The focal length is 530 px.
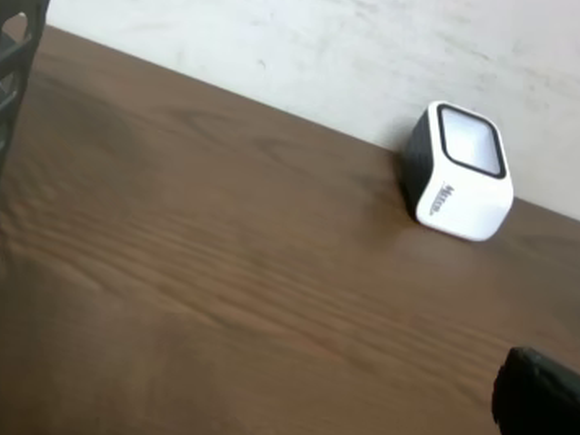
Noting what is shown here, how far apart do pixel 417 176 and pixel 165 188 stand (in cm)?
25.8

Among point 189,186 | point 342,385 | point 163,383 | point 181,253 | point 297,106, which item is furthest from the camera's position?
point 297,106

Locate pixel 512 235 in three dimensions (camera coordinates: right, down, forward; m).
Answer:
(0.235, 0.018, 0.588)

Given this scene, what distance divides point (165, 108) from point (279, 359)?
0.286m

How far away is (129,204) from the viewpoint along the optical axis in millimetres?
374

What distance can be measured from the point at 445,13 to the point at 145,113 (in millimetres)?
322

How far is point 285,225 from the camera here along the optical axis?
1.417 ft

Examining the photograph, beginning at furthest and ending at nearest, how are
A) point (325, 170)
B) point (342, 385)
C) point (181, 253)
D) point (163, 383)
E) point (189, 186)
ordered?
1. point (325, 170)
2. point (189, 186)
3. point (181, 253)
4. point (342, 385)
5. point (163, 383)

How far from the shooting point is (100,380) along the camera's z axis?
262mm

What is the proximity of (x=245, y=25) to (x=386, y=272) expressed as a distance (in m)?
0.300

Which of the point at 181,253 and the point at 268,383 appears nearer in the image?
the point at 268,383

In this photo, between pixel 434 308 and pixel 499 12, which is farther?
pixel 499 12

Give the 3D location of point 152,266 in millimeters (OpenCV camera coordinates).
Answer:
(-89, 31, 337)

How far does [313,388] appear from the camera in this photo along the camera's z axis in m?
0.316

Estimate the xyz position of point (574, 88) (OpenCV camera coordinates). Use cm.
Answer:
(30.8, -14.1, 59.9)

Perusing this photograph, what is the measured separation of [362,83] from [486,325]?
289mm

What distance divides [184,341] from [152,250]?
73 mm

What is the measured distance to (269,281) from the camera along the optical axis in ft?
1.222

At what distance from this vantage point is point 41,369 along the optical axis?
0.253 meters

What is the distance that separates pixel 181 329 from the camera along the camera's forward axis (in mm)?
307

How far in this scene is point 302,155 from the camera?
1.765 feet

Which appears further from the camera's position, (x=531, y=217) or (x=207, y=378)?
(x=531, y=217)

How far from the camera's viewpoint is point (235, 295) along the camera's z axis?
0.347m
